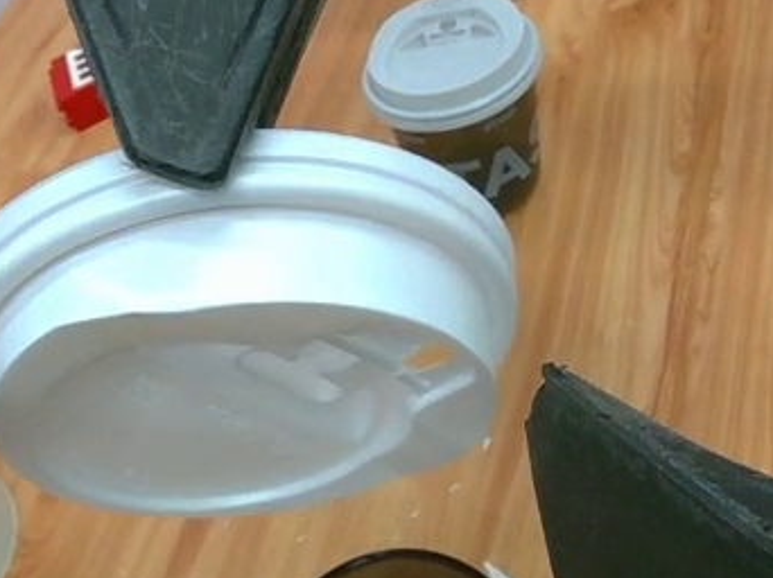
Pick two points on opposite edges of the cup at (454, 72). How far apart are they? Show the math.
True size ≈ 9.5 cm
Edges: (382, 25), (537, 126)
Apparent size = √((537 - 382)² + (126 - 25)²) = 185 px
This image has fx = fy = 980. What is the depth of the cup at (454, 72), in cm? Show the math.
Depth = focal length × true size / apparent size = 980 × 9.5 / 185 = 50.3 cm
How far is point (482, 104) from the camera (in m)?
0.463
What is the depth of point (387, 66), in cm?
49.1
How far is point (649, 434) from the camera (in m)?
0.115
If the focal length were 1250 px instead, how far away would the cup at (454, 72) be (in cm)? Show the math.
Depth = focal length × true size / apparent size = 1250 × 9.5 / 185 = 64.2 cm
